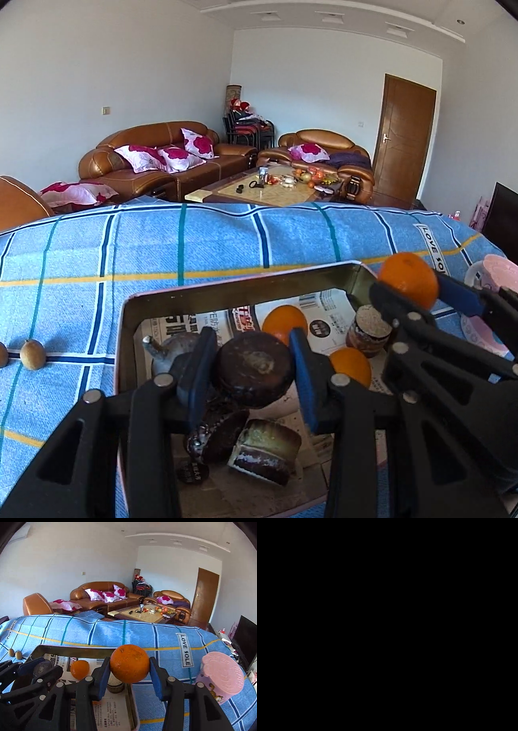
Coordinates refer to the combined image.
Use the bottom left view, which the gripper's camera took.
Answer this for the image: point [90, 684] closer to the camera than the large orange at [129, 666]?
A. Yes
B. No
A
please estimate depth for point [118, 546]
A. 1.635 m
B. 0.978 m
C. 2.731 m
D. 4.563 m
C
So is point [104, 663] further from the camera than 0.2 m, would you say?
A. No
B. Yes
A
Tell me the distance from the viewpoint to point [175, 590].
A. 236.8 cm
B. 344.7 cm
B
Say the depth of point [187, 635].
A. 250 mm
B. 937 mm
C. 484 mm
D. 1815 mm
A
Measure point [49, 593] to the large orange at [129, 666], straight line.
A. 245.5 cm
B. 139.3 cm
A
